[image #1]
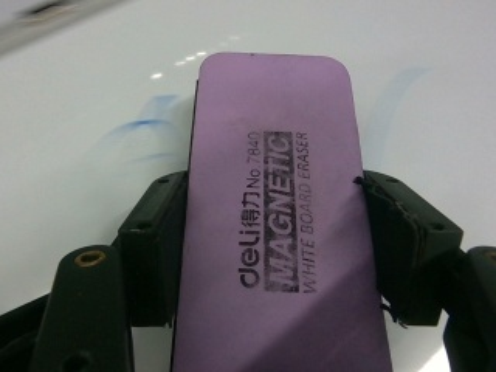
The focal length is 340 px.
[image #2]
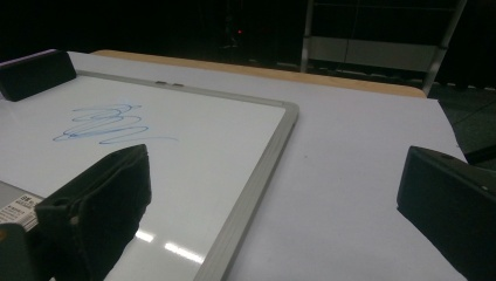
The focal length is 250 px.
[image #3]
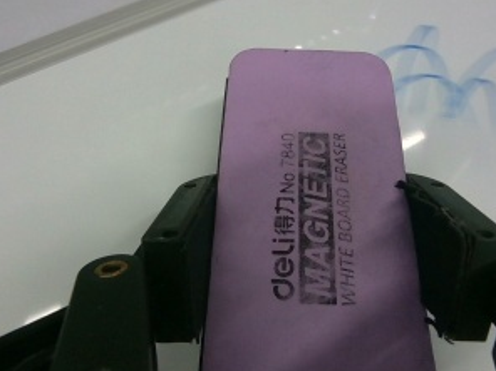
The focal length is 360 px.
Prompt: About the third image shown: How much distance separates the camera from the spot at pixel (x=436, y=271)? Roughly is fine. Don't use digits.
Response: seventy-one millimetres

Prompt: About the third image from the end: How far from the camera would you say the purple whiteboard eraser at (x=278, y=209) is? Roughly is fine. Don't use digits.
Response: eighty-two millimetres

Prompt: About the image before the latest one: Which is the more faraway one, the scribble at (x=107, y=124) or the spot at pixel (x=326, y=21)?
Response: the spot at pixel (x=326, y=21)

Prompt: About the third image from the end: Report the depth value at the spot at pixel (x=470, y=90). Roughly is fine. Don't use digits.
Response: one hundred fifty millimetres

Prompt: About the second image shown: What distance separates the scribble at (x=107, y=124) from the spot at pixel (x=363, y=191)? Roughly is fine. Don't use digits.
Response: three hundred ten millimetres

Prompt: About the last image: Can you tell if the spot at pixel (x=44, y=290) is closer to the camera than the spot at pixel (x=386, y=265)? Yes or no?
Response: no

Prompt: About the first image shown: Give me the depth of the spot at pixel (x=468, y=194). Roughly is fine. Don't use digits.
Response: one hundred twenty-nine millimetres

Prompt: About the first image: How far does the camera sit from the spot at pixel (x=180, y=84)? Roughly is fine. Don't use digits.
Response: one hundred forty-three millimetres

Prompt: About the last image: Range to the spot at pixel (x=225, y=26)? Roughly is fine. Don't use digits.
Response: one hundred sixty-two millimetres

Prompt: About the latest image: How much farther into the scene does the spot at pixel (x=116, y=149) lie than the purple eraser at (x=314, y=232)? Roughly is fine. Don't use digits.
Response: fifty-nine millimetres

